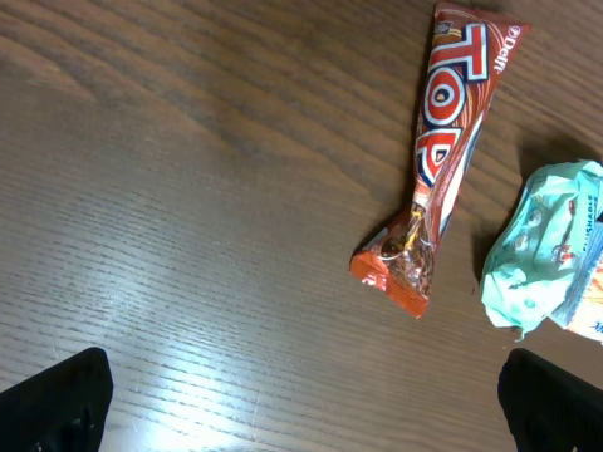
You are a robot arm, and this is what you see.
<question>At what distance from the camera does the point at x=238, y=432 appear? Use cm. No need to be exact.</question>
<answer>26</answer>
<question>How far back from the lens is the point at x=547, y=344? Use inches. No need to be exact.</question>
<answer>12</answer>
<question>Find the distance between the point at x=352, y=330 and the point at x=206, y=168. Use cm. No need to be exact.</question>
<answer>14</answer>
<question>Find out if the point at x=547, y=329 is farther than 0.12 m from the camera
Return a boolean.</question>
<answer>true</answer>
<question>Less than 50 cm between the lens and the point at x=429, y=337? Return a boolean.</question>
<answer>true</answer>
